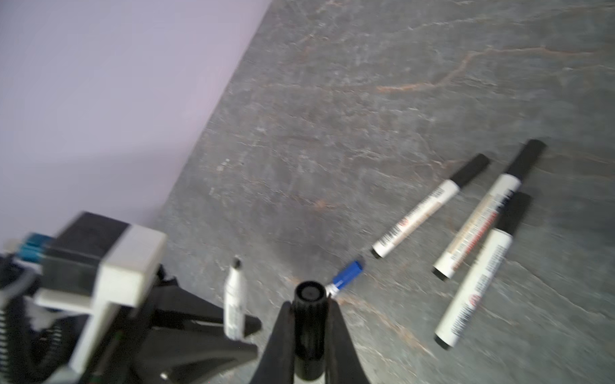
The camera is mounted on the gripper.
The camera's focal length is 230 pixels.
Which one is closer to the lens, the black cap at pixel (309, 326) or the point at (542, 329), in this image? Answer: the black cap at pixel (309, 326)
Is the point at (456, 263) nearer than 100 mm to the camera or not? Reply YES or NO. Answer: NO
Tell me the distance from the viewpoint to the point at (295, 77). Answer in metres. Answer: 0.412 m
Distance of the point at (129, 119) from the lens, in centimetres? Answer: 49.2 cm
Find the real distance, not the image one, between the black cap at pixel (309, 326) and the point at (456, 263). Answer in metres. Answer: 0.175 m
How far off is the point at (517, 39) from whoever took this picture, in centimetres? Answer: 22.4 cm
